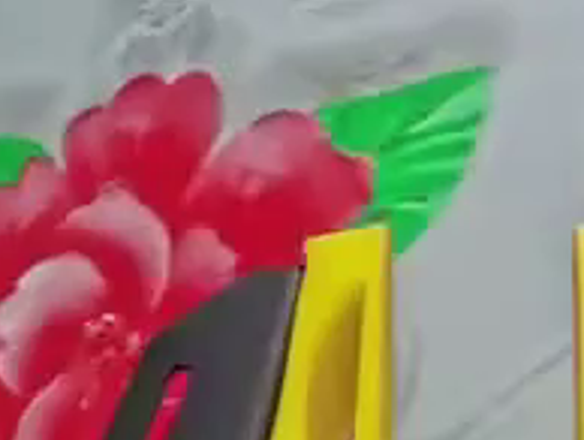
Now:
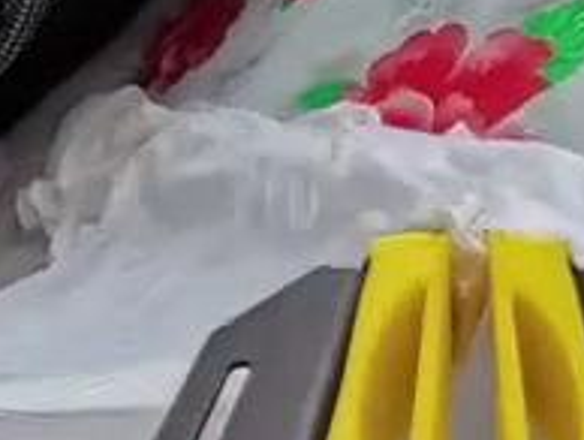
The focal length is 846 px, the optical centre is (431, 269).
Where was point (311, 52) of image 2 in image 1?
out of view
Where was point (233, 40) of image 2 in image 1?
out of view
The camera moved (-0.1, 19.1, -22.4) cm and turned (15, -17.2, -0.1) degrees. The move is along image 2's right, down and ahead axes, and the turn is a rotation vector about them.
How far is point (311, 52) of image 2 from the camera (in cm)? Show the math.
Match in image 1: out of view, so can't triangulate
Depth by eye ≈ 69.7 cm
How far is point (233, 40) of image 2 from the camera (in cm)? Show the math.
Match in image 1: out of view, so can't triangulate
Depth by eye ≈ 79.1 cm
